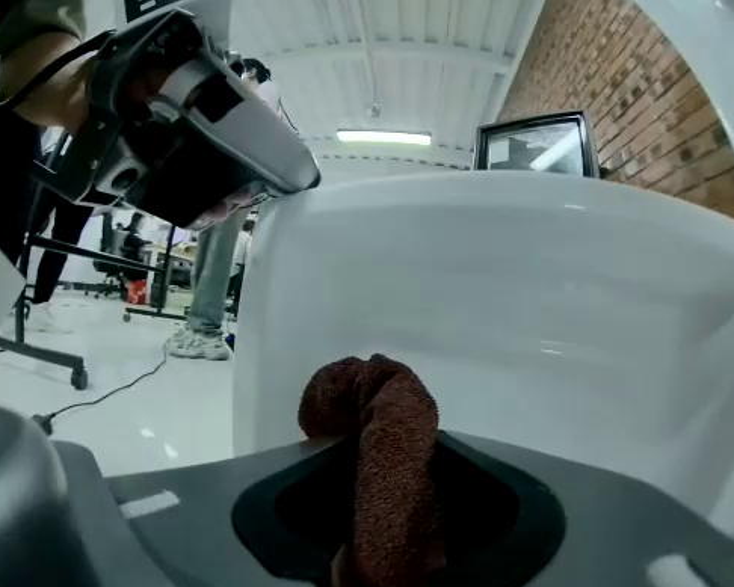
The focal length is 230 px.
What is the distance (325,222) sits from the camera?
0.441 feet

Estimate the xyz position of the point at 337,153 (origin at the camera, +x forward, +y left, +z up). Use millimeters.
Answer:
(3704, 551, 2431)

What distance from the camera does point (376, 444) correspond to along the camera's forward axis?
0.193 ft

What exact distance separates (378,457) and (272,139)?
168 mm

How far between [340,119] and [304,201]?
3.760m

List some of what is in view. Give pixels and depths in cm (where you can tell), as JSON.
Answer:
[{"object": "open cabinet door", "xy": [517, 319]}, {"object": "brown cloth", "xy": [384, 460], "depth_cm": 5.6}]

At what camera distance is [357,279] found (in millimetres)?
127

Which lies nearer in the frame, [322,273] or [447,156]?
[322,273]

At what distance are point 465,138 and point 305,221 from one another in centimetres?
377.9

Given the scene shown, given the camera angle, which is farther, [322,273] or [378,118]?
[378,118]

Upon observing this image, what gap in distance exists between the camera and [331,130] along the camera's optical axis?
320.6 cm

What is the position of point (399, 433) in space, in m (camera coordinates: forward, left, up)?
(0.060, -0.009, -0.042)

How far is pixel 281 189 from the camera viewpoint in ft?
0.458

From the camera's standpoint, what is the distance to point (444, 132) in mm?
2835

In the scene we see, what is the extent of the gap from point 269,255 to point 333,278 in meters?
0.049

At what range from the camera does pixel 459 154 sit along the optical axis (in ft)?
10.326

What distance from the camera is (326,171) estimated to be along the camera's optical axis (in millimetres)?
3811

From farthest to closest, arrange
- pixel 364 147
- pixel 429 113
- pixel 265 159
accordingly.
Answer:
1. pixel 364 147
2. pixel 429 113
3. pixel 265 159
